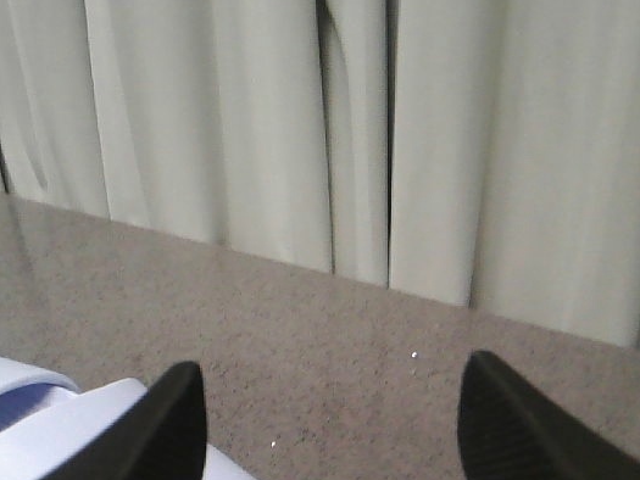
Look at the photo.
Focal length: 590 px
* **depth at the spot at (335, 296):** 68 centimetres.
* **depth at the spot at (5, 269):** 75 centimetres.
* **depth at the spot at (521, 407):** 9 centimetres.
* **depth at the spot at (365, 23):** 60 centimetres.
